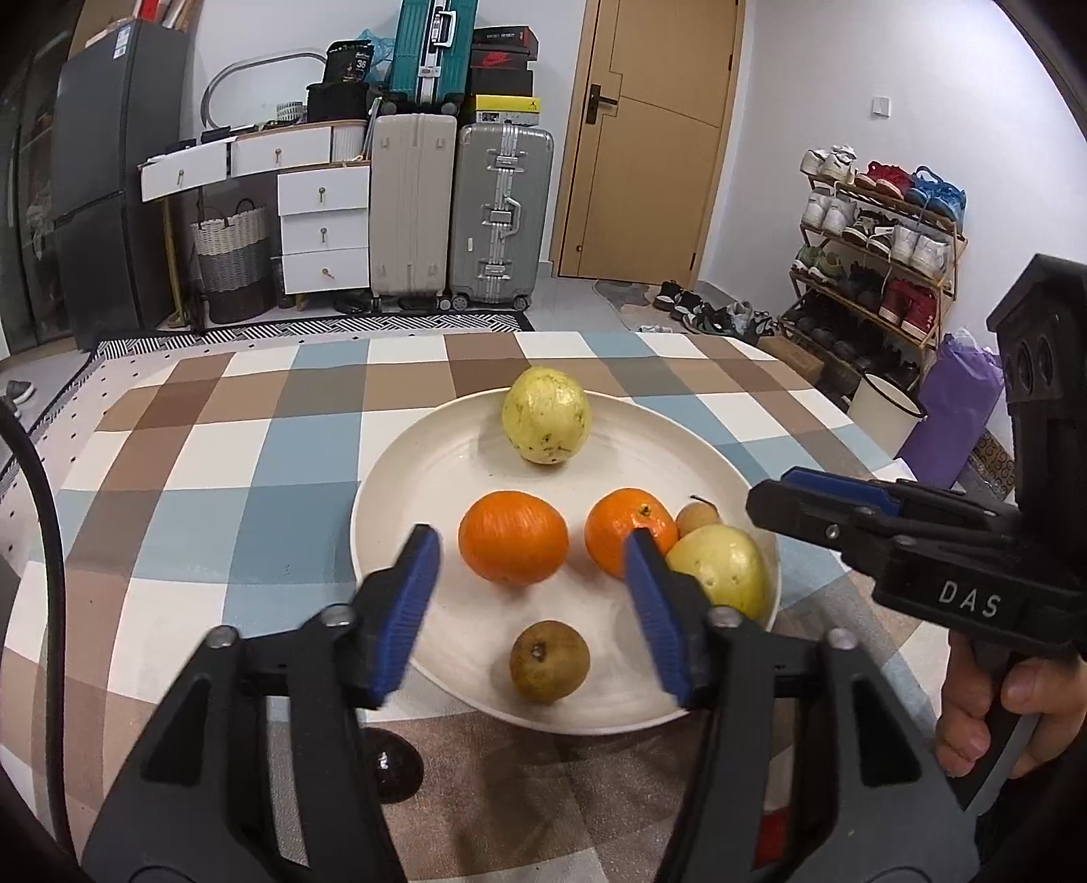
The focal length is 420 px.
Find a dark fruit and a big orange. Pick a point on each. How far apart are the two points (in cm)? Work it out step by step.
Dark fruit: pixel (395, 768), depth ≈ 10.2 cm
Big orange: pixel (513, 537), depth ≈ 16.3 cm
Offset across the image ≈ 8.4 cm
Depth offset = 16.3 - 10.2 = 6.1 cm
Total distance = √(offset across the image² + depth offset²) = √(8.4² + 6.1²) = 10.4 cm
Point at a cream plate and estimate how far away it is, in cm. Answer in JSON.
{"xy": [408, 490], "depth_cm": 22.7}
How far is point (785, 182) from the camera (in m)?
1.945
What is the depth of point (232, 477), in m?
0.224
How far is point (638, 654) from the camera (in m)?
0.171
